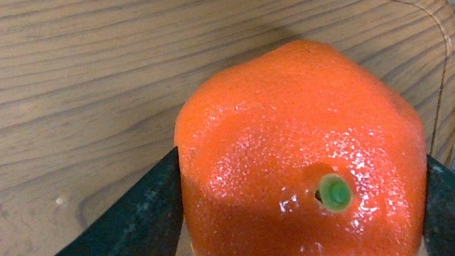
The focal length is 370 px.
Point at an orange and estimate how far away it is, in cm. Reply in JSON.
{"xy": [290, 117], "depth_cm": 8.4}
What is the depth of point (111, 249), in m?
0.064
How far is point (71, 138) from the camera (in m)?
0.139
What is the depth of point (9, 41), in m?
0.137
